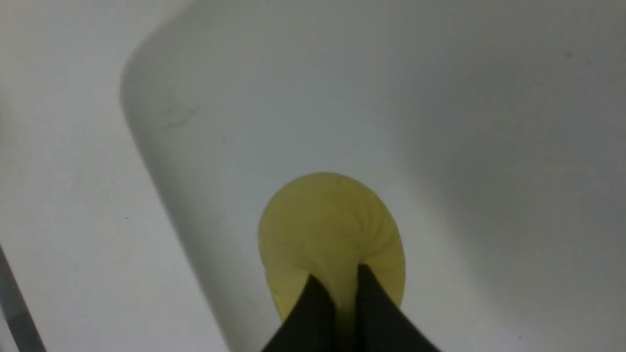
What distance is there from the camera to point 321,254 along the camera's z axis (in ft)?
0.354

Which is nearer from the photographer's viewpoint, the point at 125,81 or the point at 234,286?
the point at 234,286

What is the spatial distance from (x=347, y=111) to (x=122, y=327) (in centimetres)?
19.0

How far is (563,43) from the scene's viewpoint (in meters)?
0.183

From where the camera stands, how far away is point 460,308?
0.195 m

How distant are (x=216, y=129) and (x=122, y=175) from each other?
75 millimetres

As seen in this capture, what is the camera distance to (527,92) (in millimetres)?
188

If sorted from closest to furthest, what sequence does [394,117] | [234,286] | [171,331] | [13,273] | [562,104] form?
1. [562,104]
2. [394,117]
3. [234,286]
4. [171,331]
5. [13,273]

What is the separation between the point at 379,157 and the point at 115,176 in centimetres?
16.9

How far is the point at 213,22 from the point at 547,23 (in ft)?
0.546

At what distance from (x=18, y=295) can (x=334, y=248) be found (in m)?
0.298

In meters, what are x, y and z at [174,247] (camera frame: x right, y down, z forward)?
(-0.086, 0.037, 0.259)

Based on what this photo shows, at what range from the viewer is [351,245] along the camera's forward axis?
0.110 metres

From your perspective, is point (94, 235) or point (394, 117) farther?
point (94, 235)

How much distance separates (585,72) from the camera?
18.0 centimetres

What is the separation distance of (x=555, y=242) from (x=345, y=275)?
0.385ft

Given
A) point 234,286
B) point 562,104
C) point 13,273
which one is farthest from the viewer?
point 13,273

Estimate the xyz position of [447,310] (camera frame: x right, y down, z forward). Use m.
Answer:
(0.055, 0.056, 0.197)

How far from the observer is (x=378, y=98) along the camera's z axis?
0.696 ft

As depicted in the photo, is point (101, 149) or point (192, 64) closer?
point (192, 64)

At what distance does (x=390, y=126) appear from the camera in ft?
0.688

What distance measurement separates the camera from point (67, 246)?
29.0 cm

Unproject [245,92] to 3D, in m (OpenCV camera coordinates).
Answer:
(-0.042, -0.050, 0.239)
